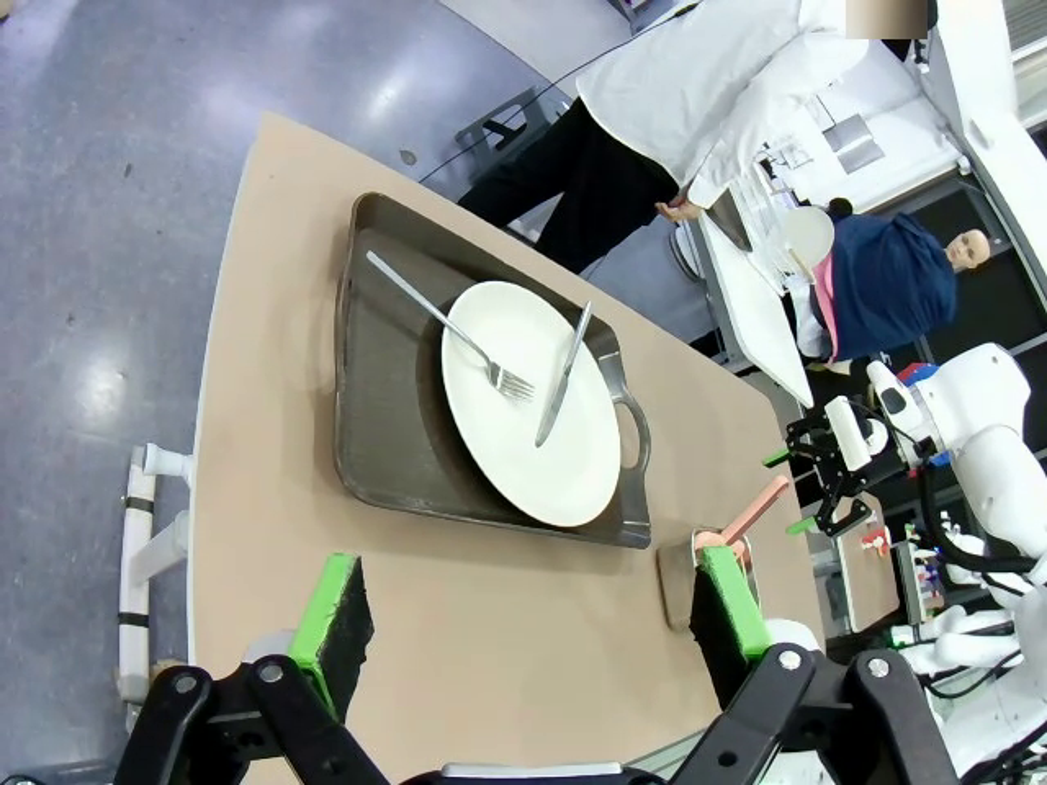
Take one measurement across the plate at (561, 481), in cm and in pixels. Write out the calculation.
Real size ≈ 25.2 cm
Edge pixels: (472, 286), (590, 520)
Size in pixels = sqrt((590 - 472)^2 + (520 - 286)^2) = 262 px
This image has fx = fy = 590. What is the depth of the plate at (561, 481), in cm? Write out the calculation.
Distance = focal length * real size / size in pixels = 590 * 25.2 / 262 = 56.7 cm
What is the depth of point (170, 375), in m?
1.108
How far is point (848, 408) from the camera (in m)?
0.552
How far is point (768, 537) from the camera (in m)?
0.975
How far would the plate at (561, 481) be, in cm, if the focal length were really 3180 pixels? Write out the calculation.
Distance = focal length * real size / size in pixels = 3180 * 25.2 / 262 = 305.9 cm
